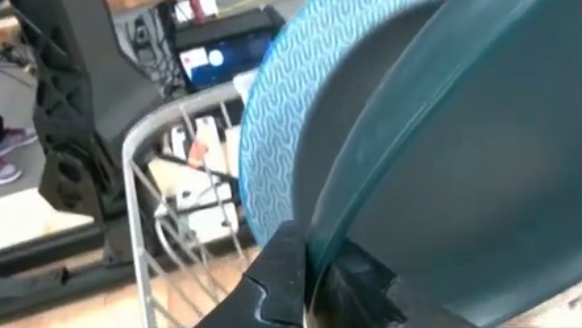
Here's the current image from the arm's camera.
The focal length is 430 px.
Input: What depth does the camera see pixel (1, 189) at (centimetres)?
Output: 215.2 centimetres.
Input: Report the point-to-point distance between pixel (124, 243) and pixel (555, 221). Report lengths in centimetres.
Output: 29.2 centimetres.
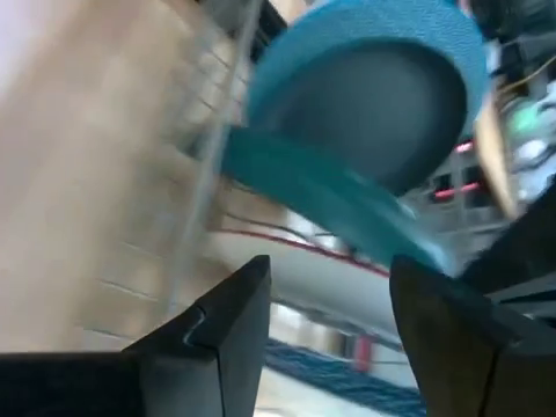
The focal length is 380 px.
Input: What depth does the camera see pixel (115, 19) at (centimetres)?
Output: 28.5 centimetres.
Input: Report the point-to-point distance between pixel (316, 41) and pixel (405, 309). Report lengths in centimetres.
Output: 21.4 centimetres.
